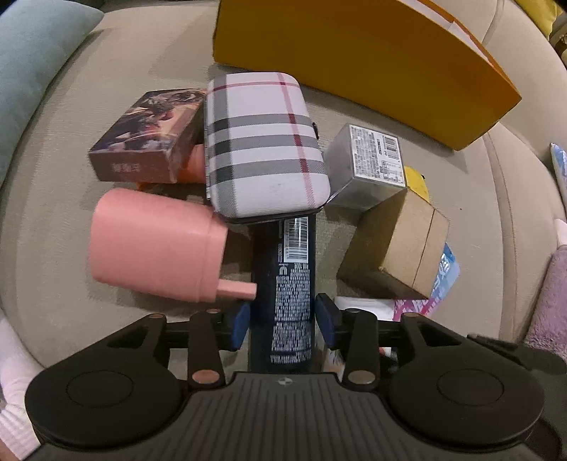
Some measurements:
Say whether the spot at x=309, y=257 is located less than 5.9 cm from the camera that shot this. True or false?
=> False.
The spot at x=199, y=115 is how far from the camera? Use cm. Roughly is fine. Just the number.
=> 13
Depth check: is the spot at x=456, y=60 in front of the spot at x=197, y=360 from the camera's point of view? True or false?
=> False.
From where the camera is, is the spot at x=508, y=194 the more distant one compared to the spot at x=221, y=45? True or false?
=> True.
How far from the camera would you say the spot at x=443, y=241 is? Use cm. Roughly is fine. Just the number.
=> 14
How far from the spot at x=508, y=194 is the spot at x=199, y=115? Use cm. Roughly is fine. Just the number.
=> 38
